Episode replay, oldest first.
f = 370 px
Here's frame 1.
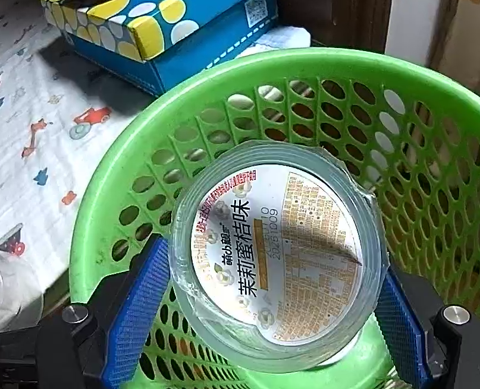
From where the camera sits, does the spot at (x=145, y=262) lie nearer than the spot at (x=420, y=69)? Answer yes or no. Yes
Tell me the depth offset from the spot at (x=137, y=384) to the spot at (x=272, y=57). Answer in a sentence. From the viewpoint, the spot at (x=272, y=57) is farther than the spot at (x=137, y=384) by approximately 10.1 cm.
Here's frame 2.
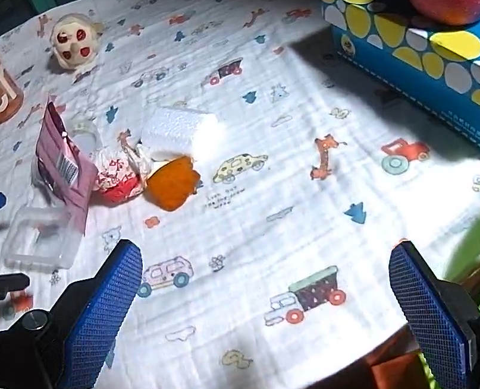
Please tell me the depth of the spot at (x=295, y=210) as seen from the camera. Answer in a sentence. From where the picture was taken, the spot at (x=295, y=210) is about 28.3 cm away.
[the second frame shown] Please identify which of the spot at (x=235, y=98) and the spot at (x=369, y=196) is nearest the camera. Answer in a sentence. Of the spot at (x=369, y=196) and the spot at (x=235, y=98), the one nearer the lens is the spot at (x=369, y=196).
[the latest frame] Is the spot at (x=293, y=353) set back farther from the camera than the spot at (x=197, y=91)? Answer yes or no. No
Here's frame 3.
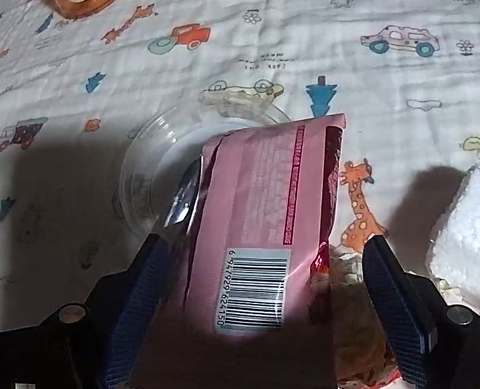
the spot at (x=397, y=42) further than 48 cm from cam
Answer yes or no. No
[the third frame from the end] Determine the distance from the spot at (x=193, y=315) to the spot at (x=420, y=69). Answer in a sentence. The Euclidean distance from the spot at (x=193, y=315) to the spot at (x=420, y=69) measures 21.0 cm.
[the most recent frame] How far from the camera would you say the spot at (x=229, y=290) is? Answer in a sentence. Along the camera's viewing axis, the spot at (x=229, y=290) is 10.8 cm out.
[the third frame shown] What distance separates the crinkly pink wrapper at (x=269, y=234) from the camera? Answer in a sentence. Seen from the camera, the crinkly pink wrapper at (x=269, y=234) lies at a depth of 11.2 cm.
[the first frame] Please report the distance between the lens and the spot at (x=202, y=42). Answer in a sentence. Looking through the camera, the spot at (x=202, y=42) is about 28.5 cm away.
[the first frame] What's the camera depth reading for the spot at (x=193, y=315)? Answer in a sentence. The camera sees the spot at (x=193, y=315) at a depth of 11.5 cm.
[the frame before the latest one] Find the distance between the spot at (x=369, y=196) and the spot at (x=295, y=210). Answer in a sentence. The spot at (x=369, y=196) and the spot at (x=295, y=210) are 5.8 cm apart.
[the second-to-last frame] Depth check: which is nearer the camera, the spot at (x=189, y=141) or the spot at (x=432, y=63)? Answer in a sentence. Checking the spot at (x=189, y=141) against the spot at (x=432, y=63), the one with less depth is the spot at (x=432, y=63).
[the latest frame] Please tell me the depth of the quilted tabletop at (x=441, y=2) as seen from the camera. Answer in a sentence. The distance between the lens and the quilted tabletop at (x=441, y=2) is 21.6 cm.
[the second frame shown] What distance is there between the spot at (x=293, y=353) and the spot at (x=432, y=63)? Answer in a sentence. Measured point to point, the spot at (x=293, y=353) and the spot at (x=432, y=63) are 23.4 cm apart.
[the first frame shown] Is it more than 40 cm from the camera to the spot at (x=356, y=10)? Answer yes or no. No
